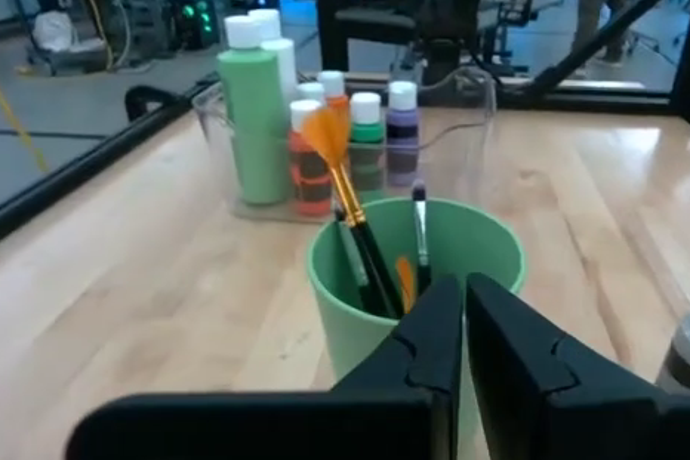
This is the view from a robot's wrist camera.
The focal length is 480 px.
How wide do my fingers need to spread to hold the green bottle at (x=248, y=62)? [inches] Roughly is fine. 2 inches
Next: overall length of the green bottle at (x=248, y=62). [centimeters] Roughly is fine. 16 centimeters
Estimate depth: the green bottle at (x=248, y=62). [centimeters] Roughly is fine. 40 centimeters
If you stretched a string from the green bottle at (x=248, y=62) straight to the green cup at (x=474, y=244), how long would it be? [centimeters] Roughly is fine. 28 centimeters
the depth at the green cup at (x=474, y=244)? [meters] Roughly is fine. 0.22 meters
